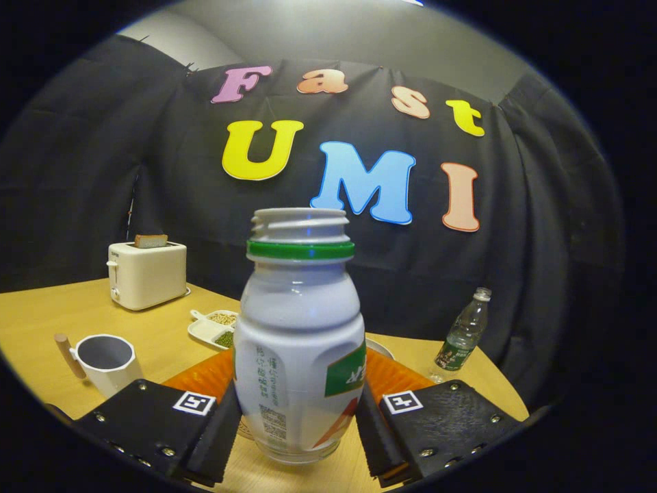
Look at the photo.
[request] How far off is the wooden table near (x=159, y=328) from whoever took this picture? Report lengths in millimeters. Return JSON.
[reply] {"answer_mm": 338}
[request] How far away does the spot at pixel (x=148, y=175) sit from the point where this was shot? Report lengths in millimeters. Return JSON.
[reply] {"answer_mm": 803}
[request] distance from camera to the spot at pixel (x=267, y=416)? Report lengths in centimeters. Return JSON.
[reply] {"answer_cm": 6.6}
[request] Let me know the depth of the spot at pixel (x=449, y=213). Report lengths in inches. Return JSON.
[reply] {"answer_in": 28.5}
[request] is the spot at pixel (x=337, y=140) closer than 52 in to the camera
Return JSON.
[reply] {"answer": true}
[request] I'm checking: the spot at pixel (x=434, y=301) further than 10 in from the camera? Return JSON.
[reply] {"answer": true}
